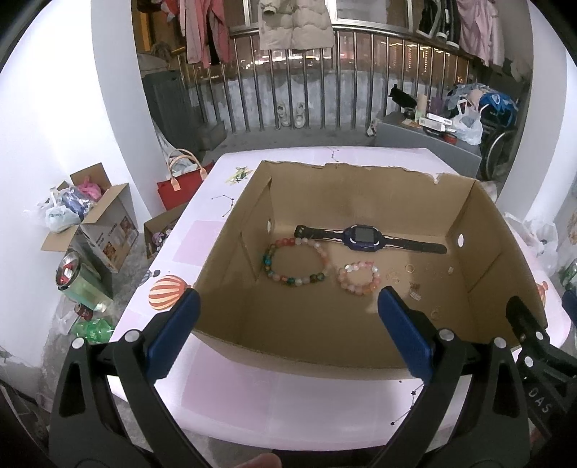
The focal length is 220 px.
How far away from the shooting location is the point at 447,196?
0.240m

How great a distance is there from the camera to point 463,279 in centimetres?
22.9

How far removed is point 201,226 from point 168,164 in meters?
0.771

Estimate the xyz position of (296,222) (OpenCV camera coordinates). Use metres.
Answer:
(0.010, -0.011, 0.325)

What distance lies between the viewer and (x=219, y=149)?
173.3 cm

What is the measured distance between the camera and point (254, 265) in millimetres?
252

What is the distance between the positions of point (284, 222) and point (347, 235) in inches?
3.72

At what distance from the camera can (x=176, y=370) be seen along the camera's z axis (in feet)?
0.604

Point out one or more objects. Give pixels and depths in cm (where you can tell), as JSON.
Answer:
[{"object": "dark blue smartwatch", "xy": [364, 237], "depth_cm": 28.8}, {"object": "large multicolour bead bracelet", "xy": [296, 260]}, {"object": "small pink bead bracelet", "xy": [359, 279]}, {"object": "metal cup", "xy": [71, 274]}, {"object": "railing", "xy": [325, 83], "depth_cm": 161.4}, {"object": "open cardboard box", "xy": [497, 248]}]

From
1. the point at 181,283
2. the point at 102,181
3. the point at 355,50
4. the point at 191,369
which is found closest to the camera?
the point at 191,369

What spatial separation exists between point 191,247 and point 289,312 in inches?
7.34

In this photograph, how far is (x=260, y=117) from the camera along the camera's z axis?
189.6cm

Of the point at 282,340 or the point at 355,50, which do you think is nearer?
the point at 282,340

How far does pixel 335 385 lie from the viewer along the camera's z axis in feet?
0.569

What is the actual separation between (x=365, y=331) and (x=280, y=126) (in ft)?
6.739

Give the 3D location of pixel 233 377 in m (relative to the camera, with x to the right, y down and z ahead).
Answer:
(-0.057, 0.150, 0.184)

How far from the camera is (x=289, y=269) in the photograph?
0.911 ft

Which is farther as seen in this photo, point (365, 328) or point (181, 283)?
point (181, 283)
